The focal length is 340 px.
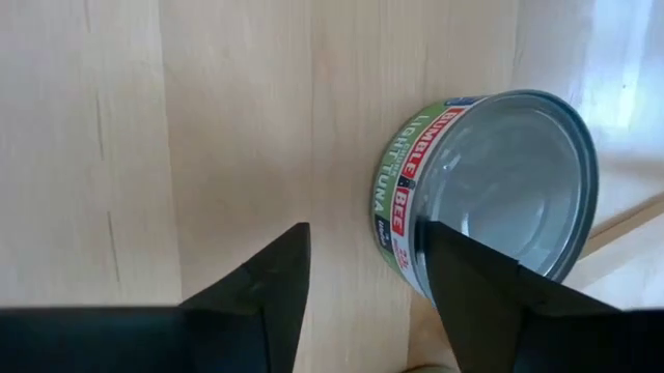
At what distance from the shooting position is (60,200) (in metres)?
0.097

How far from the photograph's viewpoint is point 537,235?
0.130 m

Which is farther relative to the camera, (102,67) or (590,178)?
(590,178)

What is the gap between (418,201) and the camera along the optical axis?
0.353 feet

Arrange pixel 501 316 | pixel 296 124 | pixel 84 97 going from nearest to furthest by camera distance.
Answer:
pixel 501 316
pixel 84 97
pixel 296 124

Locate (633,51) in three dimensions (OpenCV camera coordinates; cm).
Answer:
(15.8, -7.1, 17.5)

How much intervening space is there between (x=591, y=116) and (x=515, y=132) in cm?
9.5

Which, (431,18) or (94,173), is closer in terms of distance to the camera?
(94,173)

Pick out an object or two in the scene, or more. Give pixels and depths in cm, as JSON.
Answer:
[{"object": "silver-topped tin", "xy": [488, 187], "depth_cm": 11.7}]

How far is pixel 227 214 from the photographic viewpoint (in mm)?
116

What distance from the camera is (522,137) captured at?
0.378ft

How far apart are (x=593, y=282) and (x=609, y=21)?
14.3 centimetres

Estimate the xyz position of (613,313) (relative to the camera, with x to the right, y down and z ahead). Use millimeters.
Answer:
(35, 16, 42)

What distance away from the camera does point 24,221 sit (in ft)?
0.313

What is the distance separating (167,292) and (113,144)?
0.168ft

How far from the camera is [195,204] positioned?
0.111 metres

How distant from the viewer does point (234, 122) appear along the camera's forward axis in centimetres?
11.1
